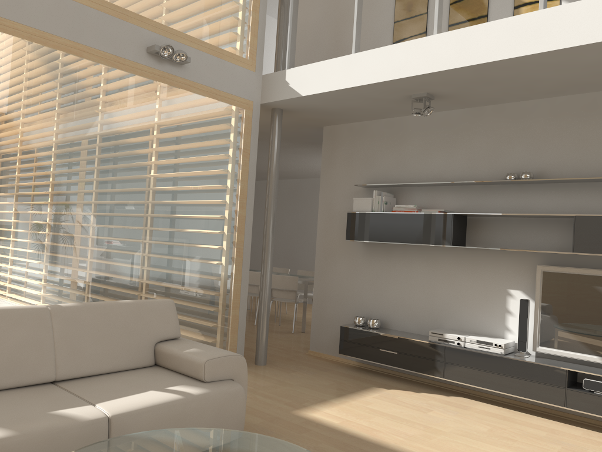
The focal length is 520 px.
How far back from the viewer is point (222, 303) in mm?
5071

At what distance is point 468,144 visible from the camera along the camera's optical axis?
197 inches

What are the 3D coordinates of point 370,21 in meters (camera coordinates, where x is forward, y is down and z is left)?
(5.88, -2.30, -0.78)

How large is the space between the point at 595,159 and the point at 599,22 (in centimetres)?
132

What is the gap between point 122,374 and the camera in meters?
3.21

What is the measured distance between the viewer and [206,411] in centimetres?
296

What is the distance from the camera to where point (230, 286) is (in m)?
5.14

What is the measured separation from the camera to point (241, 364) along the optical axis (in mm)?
3349

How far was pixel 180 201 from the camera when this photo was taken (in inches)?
184

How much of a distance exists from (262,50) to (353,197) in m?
1.85

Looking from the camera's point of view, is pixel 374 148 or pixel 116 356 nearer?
pixel 116 356

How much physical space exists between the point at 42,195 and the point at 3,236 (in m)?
0.39

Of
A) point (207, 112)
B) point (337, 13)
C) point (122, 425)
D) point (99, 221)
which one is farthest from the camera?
point (337, 13)

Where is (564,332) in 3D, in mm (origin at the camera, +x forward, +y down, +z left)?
(4272, 869, -2156)

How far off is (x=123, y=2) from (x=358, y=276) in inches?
138

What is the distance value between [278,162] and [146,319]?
2540mm

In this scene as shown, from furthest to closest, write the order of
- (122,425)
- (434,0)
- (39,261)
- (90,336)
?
(434,0)
(39,261)
(90,336)
(122,425)

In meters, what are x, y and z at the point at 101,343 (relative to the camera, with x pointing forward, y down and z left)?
(3.19, 0.72, 1.22)

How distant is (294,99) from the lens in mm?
5113

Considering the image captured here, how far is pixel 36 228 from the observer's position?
375 centimetres

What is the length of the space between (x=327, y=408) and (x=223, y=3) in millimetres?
3787

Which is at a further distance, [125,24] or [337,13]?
[337,13]

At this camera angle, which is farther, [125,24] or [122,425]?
[125,24]
